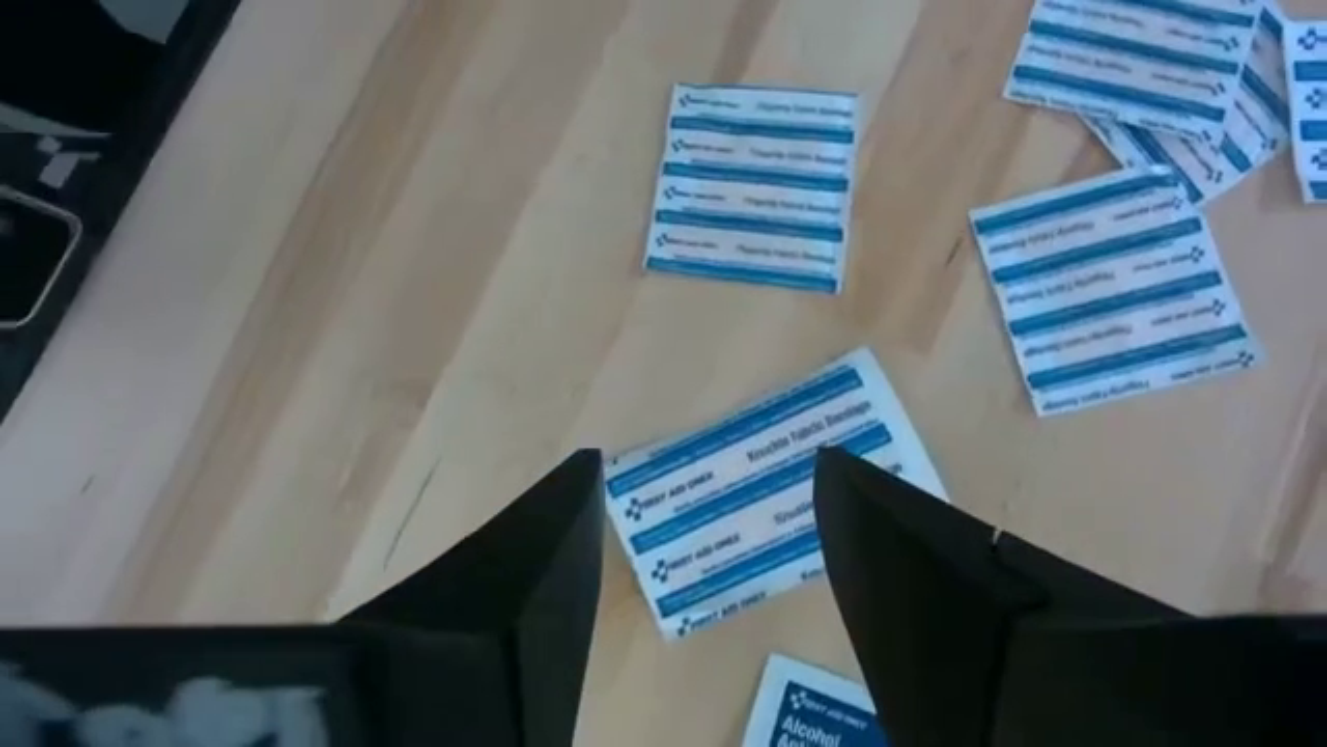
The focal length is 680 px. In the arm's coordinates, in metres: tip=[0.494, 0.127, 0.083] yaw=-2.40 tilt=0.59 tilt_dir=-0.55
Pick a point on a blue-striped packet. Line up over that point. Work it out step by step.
Blue-striped packet: pixel (712, 515)
Going straight down, the gripper lands at: (749, 493)
Error right in the picture ≈ -0.011 m
Error up in the picture ≈ -0.006 m
Picture right, in the arm's axes = (cos(yaw), sin(yaw)) = (cos(-2.40), sin(-2.40)) = (-0.737, -0.675)
Picture up, in the arm's axes = (-sin(yaw), cos(yaw)) = (0.675, -0.737)
Move = error right × picture right + error up × picture up = -0.011 × (-0.737, -0.675) + (-0.006) × (0.675, -0.737) = (0.004, 0.012) m
New position = tip + move = (0.494, 0.127) + (0.004, 0.012) = (0.498, 0.139) m
Distance to move = √(0.004² + 0.012²) = 0.013 m
Lined up already (within 0.02 m)? 0.013 < 0.02, so yes
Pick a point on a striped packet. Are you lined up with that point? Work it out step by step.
Striped packet: pixel (1126, 328)
Going straight down, the gripper lands at: (749, 493)
Error right in the picture ≈ 0.107 m
Error up in the picture ≈ 0.046 m
Picture right, in the arm's axes = (cos(yaw), sin(yaw)) = (cos(-2.40), sin(-2.40)) = (-0.737, -0.675)
Picture up, in the arm's axes = (-sin(yaw), cos(yaw)) = (0.675, -0.737)
Move = error right × picture right + error up × picture up = 0.107 × (-0.737, -0.675) + 0.046 × (0.675, -0.737) = (-0.048, -0.106) m
New position = tip + move = (0.494, 0.127) + (-0.048, -0.106) = (0.446, 0.021) m
Distance to move = √((-0.048)² + (-0.106)²) = 0.116 m
Lined up (within 0.02 m)? 0.116 ≥ 0.02, so no
